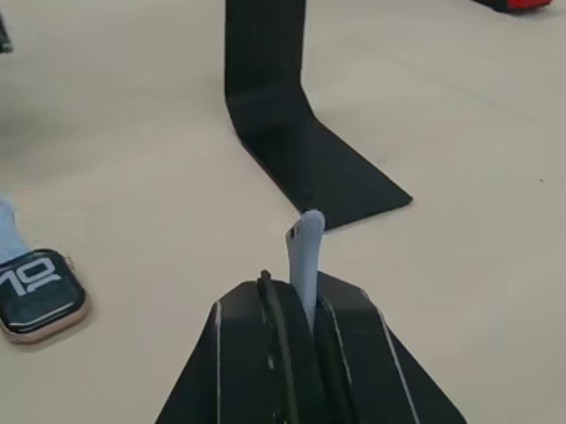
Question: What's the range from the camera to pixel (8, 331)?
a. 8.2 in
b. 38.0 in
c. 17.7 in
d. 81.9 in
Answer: a. 8.2 in

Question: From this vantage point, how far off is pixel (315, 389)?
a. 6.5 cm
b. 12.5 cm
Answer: a. 6.5 cm

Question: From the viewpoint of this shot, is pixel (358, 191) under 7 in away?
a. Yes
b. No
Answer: b. No

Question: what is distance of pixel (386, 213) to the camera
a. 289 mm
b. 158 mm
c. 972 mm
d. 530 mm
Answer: a. 289 mm

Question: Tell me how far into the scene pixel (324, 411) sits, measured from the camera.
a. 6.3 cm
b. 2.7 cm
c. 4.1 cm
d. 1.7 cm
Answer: a. 6.3 cm

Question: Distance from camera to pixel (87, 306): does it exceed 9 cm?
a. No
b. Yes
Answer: b. Yes

